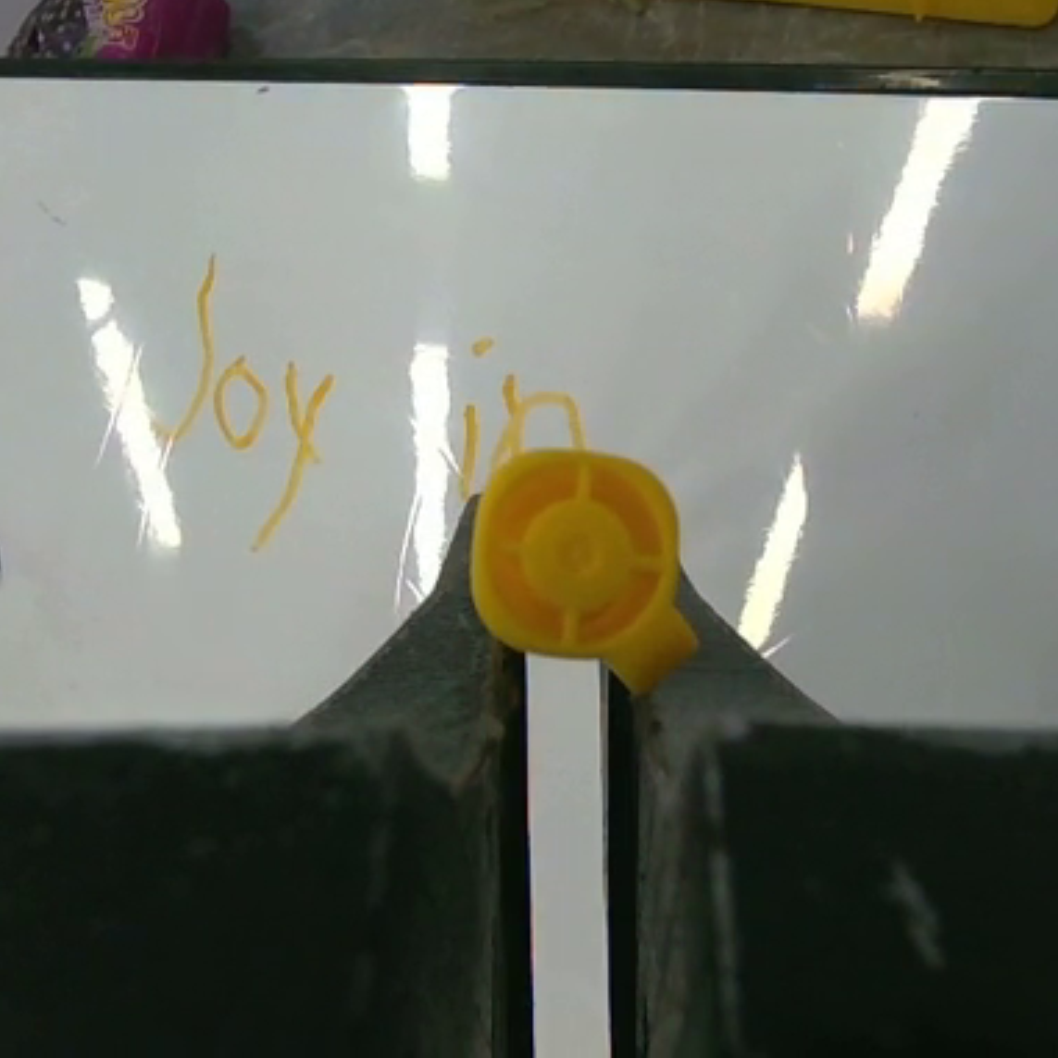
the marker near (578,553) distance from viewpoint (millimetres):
83
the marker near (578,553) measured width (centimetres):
1.6
